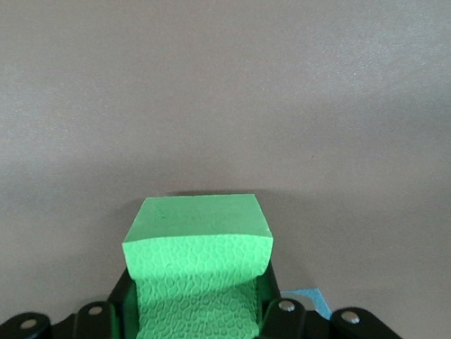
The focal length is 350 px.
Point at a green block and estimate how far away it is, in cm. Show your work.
Position in the image: (197, 251)
Edge pixels: (133, 279), (255, 279)
Size in pixels = 255 - 133 = 122 px
True size: about 4.8 cm
Distance = focal length * true size / size in pixels = 350 * 4.8 / 122 = 13.8 cm
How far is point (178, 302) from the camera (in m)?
0.134
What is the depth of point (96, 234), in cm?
21.3
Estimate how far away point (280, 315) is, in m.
0.110
